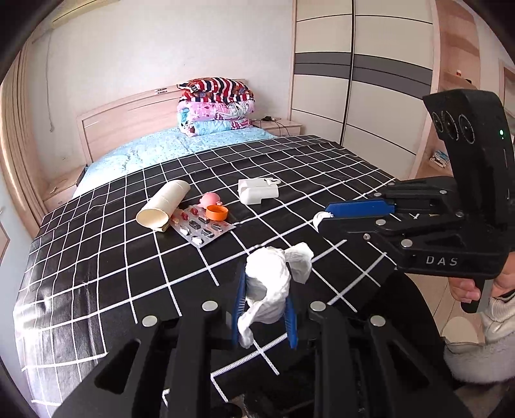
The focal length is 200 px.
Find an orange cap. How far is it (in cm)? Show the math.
Location: (215, 212)
Opposite edges: (205, 211), (227, 214)
Apparent size = √((227 − 205)² + (214 − 211)²) = 22 px
True size ≈ 2.9 cm
Distance = focal length × true size / apparent size = 200 × 2.9 / 22 = 26.4 cm
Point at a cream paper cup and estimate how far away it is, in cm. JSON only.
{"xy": [154, 215], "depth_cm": 23.6}
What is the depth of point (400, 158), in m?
1.363
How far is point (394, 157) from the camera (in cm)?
141.6
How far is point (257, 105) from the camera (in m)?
2.018
